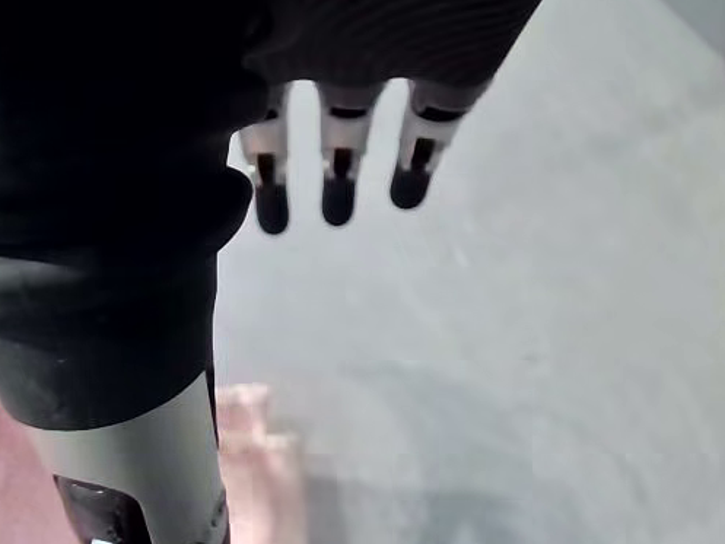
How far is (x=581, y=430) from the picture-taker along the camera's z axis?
39.2 cm

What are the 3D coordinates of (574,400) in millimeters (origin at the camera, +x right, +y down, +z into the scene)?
(179, 109, 395)

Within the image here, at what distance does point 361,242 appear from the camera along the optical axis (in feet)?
1.100

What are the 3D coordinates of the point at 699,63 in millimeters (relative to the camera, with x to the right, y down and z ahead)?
(443, -276, 606)

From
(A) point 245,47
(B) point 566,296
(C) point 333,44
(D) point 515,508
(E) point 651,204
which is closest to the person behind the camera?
(A) point 245,47

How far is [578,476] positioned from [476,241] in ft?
0.686

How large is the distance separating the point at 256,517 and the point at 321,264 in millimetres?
165

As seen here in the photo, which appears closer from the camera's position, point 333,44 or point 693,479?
point 333,44

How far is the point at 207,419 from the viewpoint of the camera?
82mm

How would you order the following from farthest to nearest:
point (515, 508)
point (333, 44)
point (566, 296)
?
point (566, 296)
point (515, 508)
point (333, 44)

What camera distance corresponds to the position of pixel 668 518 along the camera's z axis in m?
0.416

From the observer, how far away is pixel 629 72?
53.1 centimetres

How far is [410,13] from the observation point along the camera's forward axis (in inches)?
2.81

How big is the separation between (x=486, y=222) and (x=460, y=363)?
126mm

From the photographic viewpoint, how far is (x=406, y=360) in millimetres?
333

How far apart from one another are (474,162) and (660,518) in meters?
0.352

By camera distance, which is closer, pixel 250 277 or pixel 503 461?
pixel 250 277

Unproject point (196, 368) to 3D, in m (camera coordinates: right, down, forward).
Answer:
(-0.028, 0.016, 0.073)

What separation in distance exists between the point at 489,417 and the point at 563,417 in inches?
3.04

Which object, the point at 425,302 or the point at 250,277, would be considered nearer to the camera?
the point at 250,277

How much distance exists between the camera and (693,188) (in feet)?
1.758

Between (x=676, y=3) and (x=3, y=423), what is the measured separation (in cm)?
84.4

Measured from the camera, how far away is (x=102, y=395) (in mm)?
63
